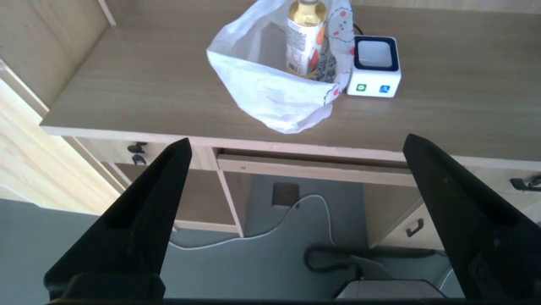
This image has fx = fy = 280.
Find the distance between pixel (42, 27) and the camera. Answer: About 53.9cm from the camera.
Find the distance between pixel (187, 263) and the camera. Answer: About 107.8cm from the camera.
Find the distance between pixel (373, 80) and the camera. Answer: About 52.9cm from the camera.
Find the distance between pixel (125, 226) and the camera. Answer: About 8.2cm from the camera.
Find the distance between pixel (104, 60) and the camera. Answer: About 62.6cm from the camera.
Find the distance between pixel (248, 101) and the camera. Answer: About 47.6cm from the camera.
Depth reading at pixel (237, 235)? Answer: 113.3cm.
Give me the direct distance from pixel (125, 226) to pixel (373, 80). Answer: ~53.6cm
